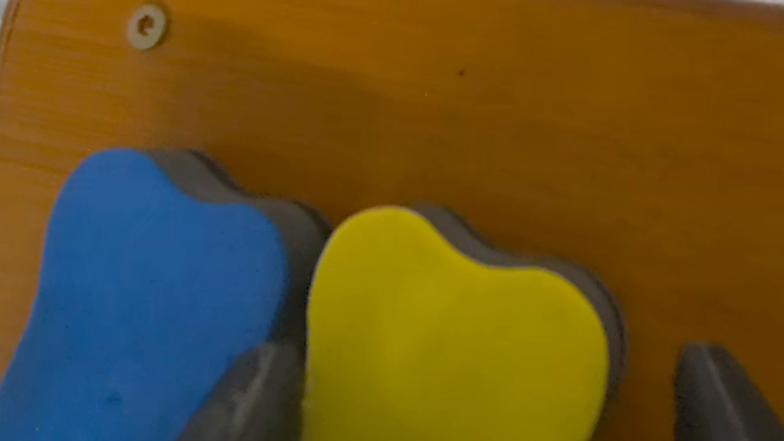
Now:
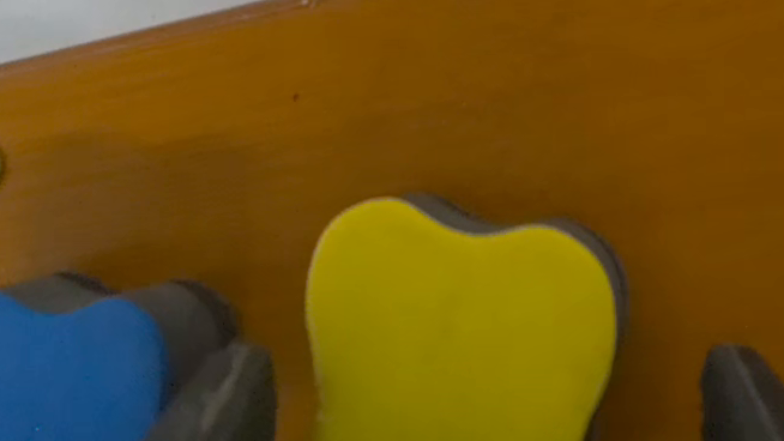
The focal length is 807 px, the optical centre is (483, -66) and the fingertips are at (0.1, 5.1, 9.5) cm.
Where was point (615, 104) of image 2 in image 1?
[782, 212]
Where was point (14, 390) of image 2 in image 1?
[137, 255]
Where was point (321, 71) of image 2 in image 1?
[488, 60]
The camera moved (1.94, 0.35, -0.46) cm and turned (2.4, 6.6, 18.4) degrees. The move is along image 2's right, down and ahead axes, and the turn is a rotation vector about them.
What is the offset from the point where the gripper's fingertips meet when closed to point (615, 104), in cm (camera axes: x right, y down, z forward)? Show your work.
In image 1: (782, 212)
Lens distortion: small
Corrected for the turn = (782, 212) rotated by (-2.4, -6.6, -18.4) degrees = (759, 146)
Shift in x = 759 − 615 = 144 px
Pixels from centre = 759 − 483 = 276 px
Depth = (focal length × move right − pixels from centre × move ahead) ÷ shift = (807 × 1.94 − 276 × (-0.46)) ÷ 144 = (1565.58 − (-126.96)) ÷ 144 = 1692.54 ÷ 144 = 11.8 cm
Right of the camera ≈ 1.9 cm
Down from the camera ≈ 2.3 cm
Offset = (right, down, depth) − fingertips = (1.9, 2.3, 11.8) − (0.1, 5.1, 9.5) = (1.8, -2.8, 2.3) cm
Would closing now pinch that exact spot? no
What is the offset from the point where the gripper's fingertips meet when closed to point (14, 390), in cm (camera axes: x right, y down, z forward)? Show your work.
In image 1: (137, 255)
Lens distortion: small
Corrected for the turn = (137, 255) rotated by (-2.4, -6.6, -18.4) degrees = (150, 428)
Shift in x = 150 − 14 = 136 px
Pixels from centre = 150 − 483 = -333 px
Depth = (focal length × move right − pixels from centre × move ahead) ÷ shift = (807 × 1.94 − (-333) × (-0.46)) ÷ 136 = (1565.58 − 153.18) ÷ 136 = 1412.4 ÷ 136 = 10.4 cm
Right of the camera ≈ -6.0 cm
Down from the camera ≈ 5.5 cm
Offset = (right, down, depth) − fingertips = (-6.0, 5.5, 10.4) − (0.1, 5.1, 9.5) = (-6.1, 0.4, 0.9) cm
Would closing now pinch that exact spot? no
